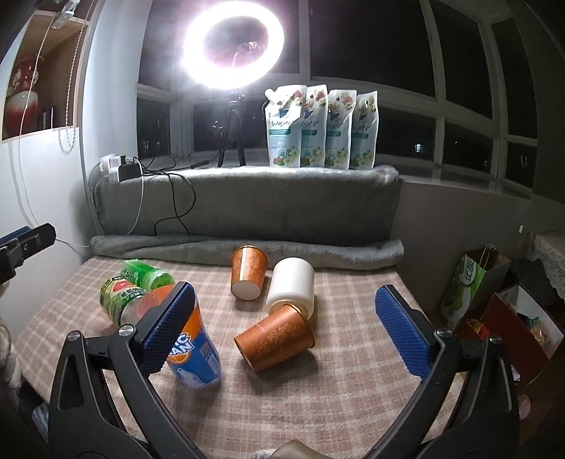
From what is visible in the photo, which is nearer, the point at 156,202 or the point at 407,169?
the point at 156,202

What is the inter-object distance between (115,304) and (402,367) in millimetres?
400

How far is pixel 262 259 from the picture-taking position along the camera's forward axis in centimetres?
39.8

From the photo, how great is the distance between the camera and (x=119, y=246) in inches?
17.76

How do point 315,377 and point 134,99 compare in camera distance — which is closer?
point 315,377

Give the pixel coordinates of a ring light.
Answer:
(233, 46)

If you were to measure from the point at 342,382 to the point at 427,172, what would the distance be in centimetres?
135.3

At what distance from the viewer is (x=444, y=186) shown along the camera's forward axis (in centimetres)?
42.4

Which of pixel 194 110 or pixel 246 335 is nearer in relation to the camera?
pixel 246 335

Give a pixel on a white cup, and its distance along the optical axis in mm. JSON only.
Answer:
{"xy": [291, 288], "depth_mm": 296}

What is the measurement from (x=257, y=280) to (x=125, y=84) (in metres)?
0.858

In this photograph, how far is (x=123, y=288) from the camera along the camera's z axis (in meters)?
0.247

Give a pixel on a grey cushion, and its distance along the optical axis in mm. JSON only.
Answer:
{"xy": [247, 208], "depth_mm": 463}

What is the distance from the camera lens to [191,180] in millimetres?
446

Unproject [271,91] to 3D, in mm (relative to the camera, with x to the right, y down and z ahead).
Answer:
(-31, -350, 507)

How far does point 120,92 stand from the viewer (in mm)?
524

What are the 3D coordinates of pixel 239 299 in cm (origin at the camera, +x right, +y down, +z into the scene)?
(-7.8, 13.6, 36.4)

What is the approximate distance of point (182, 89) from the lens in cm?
97.8

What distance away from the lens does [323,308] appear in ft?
1.125

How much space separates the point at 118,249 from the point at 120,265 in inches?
1.99
